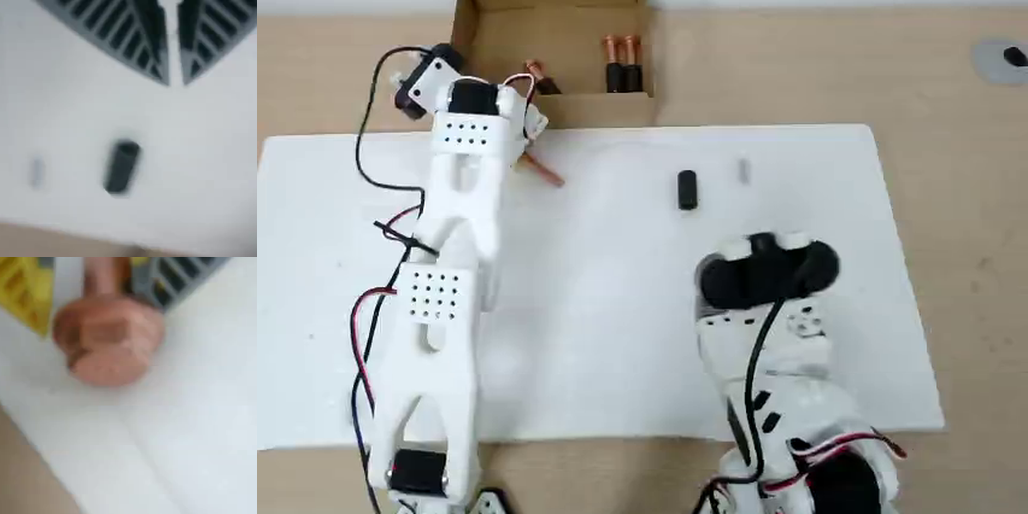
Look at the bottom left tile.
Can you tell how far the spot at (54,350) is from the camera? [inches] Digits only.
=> 5.0
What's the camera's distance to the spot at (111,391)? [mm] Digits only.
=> 134
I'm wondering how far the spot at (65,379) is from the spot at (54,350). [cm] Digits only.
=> 1.4
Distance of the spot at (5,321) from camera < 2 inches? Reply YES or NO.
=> NO.
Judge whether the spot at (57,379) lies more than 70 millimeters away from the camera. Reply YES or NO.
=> YES.
